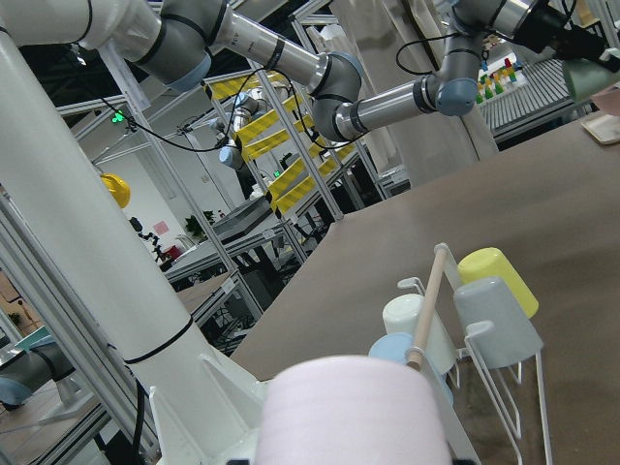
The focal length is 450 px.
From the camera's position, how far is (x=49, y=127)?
2.093 feet

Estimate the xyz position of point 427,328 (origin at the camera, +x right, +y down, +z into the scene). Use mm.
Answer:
(116, 97, 445)

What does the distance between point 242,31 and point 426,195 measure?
0.811 meters

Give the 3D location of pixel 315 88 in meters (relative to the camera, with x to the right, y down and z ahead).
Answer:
(0.011, -0.390, 1.226)

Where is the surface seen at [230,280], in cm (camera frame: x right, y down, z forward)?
(-38.4, 23.5, 212.5)

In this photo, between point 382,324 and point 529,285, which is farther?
point 382,324

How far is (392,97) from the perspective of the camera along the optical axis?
3.672 feet

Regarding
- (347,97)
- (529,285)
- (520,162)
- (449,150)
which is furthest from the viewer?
(449,150)

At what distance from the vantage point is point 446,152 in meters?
2.137

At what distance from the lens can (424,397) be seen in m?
0.137

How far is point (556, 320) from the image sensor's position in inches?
24.55

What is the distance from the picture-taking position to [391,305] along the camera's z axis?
0.547m

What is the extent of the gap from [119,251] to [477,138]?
176.0 cm

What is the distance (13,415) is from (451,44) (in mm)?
1994

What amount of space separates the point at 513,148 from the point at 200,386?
1.284m

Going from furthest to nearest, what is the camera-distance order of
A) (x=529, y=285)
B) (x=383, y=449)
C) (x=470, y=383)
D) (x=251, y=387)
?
1. (x=251, y=387)
2. (x=529, y=285)
3. (x=470, y=383)
4. (x=383, y=449)

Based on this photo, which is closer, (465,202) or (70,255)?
(70,255)

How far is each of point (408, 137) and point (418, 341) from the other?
1.897 m

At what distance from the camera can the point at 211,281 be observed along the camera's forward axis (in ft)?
7.225

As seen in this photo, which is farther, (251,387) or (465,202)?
(465,202)

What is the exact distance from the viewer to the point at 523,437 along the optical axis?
0.480 meters

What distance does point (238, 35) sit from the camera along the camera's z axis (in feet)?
3.534

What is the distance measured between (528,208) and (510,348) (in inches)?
25.28
